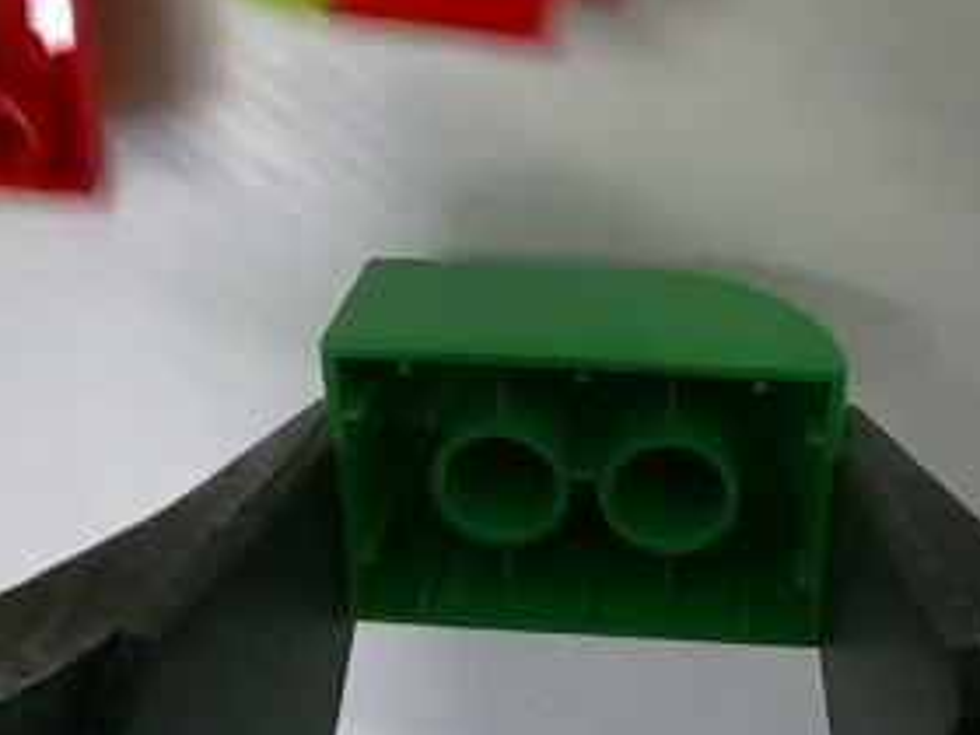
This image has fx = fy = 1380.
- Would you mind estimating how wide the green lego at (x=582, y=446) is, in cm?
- About 4.6 centimetres.
